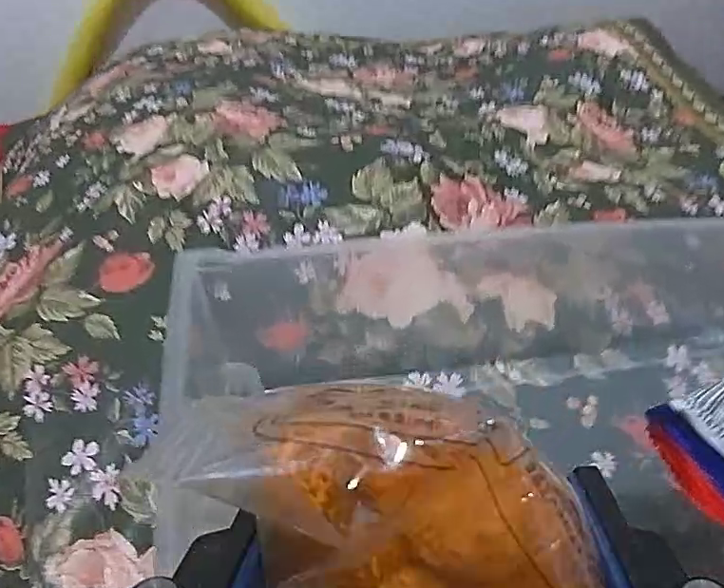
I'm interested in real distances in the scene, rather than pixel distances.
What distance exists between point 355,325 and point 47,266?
177 millimetres

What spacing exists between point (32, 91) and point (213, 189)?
3.788 ft

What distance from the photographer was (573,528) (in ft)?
0.266

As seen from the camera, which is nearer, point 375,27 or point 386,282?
point 386,282

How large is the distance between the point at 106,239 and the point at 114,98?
0.622ft

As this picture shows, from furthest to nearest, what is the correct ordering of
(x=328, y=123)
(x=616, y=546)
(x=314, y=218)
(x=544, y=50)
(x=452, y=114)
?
1. (x=544, y=50)
2. (x=452, y=114)
3. (x=328, y=123)
4. (x=314, y=218)
5. (x=616, y=546)

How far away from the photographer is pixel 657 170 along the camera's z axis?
355 millimetres

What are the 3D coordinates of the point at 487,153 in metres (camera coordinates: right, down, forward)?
(0.079, -0.091, 0.362)

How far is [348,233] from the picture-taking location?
281 mm

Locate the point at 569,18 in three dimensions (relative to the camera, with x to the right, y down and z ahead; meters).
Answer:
(0.521, -0.734, 1.342)

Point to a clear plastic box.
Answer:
[335, 278]

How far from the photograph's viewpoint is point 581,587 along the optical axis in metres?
0.074

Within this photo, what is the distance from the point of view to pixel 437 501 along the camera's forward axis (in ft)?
0.267

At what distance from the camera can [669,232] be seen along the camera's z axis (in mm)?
195

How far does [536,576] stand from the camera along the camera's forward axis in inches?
2.96

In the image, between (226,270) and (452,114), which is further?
(452,114)

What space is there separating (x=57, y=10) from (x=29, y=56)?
12.2cm

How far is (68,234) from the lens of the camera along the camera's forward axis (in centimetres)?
28.9
